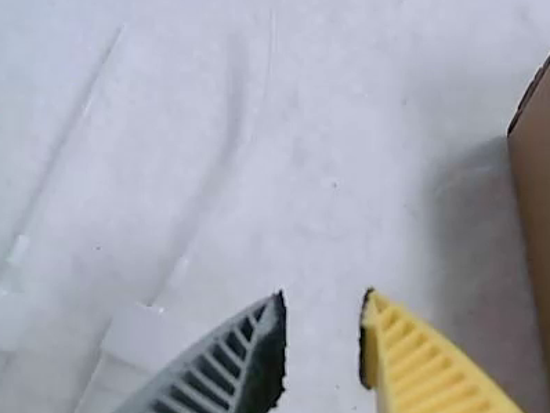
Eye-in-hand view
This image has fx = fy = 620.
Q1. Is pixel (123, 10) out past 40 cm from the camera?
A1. no

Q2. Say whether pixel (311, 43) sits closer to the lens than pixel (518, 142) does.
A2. no

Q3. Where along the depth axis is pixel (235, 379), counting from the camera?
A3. Depth: 10.5 cm.

